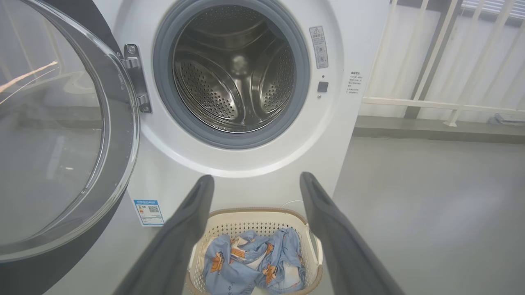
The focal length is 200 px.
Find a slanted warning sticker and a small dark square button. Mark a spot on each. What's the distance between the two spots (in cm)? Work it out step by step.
Slanted warning sticker: at (320, 46), depth ≈ 41.0 cm
Small dark square button: at (322, 86), depth ≈ 45.2 cm
Offset across the image ≈ 7.1 cm
Depth offset = 45.2 - 41.0 = 4.2 cm
Distance = √(offset across the image² + depth offset²) = √(7.1² + 4.2²) = 8.2 cm
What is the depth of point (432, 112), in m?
1.547
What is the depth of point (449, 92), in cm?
141.0
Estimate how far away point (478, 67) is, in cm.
128.7
